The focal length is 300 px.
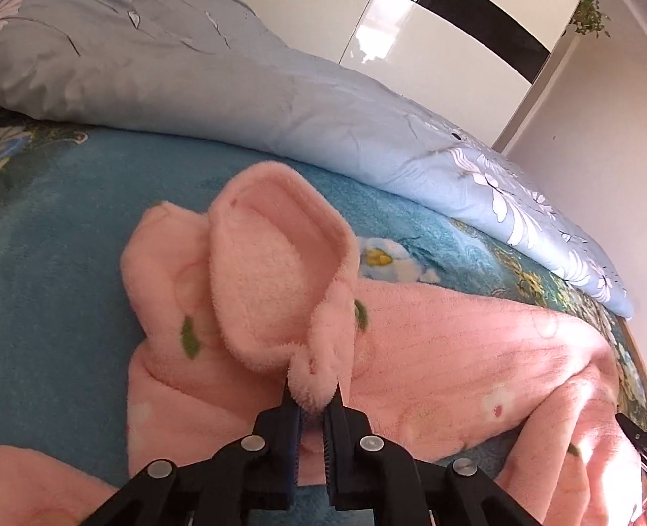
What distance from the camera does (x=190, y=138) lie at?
319 millimetres

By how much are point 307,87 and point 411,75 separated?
4.271ft

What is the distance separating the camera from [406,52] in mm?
1287

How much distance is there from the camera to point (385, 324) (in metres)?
0.18

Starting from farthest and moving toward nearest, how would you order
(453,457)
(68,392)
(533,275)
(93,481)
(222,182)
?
(533,275) → (222,182) → (453,457) → (68,392) → (93,481)

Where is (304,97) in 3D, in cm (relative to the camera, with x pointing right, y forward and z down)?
(-2.4, 38.8, -24.1)

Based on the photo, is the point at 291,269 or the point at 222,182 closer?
the point at 291,269

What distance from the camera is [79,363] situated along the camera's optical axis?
0.12m

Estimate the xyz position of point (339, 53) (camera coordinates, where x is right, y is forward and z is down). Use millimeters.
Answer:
(102, 1310, -1117)

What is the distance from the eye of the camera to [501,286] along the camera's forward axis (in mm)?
357

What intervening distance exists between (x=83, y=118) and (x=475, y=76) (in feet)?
6.00

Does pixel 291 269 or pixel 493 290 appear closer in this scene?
pixel 291 269

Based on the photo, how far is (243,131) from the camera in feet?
1.00

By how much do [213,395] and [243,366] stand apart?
0.066 ft

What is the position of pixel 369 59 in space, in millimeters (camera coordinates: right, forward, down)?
(256, 1328, -1097)

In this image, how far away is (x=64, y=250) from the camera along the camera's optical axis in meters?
0.16

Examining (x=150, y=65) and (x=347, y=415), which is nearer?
(x=347, y=415)

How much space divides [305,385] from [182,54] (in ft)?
1.76

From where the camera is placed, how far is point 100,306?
0.498ft

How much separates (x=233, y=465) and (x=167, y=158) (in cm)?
30.9

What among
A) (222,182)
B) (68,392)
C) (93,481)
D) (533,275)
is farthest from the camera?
(533,275)

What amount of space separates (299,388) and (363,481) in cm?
4.2

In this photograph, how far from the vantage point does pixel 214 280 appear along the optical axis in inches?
5.32
